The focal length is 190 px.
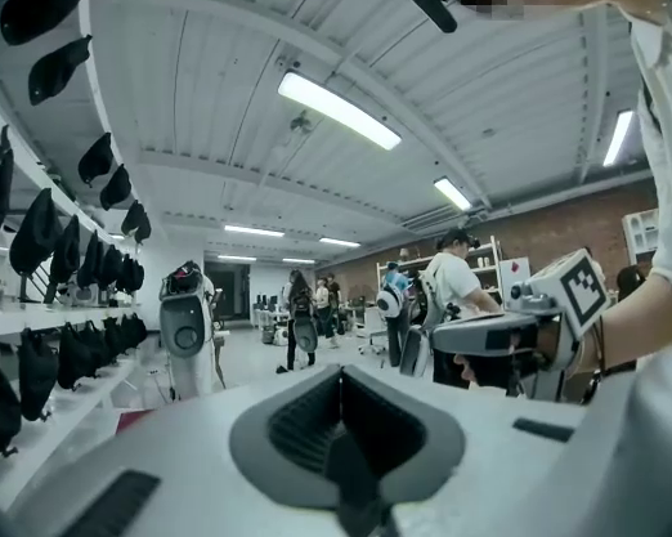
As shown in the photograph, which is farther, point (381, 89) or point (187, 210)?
point (187, 210)

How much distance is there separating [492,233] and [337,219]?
11.014 ft

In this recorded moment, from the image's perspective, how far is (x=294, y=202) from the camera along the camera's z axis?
3455mm

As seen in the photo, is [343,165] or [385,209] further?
[385,209]

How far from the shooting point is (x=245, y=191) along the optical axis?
2966mm

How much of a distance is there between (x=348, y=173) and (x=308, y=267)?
3.238 meters

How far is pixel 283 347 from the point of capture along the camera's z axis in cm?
399.5

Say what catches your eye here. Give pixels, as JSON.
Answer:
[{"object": "dark strap", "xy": [354, 489]}]

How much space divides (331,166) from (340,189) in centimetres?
63.2

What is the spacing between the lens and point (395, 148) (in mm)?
2166

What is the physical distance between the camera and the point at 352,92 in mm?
1391

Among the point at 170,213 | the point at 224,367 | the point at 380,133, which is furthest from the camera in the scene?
the point at 170,213

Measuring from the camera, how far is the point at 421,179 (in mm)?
2812

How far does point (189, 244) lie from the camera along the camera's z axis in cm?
426.5

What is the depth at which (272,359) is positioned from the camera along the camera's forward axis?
3199 millimetres

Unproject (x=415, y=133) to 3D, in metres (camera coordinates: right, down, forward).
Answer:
(0.783, -1.360, 1.620)

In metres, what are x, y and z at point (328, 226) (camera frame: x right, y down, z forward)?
(-0.177, -1.042, 4.668)

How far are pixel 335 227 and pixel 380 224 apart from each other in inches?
43.85
